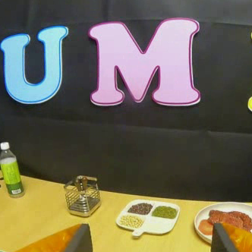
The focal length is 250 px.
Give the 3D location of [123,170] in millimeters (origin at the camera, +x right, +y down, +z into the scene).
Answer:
(-11, 175, 846)

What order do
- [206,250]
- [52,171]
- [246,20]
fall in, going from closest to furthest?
[206,250] < [246,20] < [52,171]

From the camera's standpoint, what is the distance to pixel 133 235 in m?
0.55

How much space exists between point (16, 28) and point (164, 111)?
708mm

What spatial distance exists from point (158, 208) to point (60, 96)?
1.772 ft

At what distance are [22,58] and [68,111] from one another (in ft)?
1.05

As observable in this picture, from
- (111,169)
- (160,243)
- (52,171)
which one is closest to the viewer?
(160,243)

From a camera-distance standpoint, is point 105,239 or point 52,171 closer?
point 105,239

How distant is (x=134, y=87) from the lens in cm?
76.7

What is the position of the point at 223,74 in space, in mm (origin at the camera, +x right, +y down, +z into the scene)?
(285, -180, 683)

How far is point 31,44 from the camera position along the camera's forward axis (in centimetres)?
85.8

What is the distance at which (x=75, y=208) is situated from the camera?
0.67 m

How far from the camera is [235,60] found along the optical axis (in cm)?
66.5

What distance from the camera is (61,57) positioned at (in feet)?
2.71

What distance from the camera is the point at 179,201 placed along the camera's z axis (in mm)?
729

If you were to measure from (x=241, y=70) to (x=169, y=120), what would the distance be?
0.939ft

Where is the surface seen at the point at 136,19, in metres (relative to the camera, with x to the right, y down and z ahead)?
(0.025, -0.384, 0.716)

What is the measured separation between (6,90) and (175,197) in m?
0.82

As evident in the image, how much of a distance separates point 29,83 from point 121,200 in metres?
0.59

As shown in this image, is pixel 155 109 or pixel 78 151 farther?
pixel 78 151

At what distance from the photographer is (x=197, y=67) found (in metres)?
0.70

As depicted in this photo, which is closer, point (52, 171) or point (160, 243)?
point (160, 243)

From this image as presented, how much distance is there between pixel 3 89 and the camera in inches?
37.47
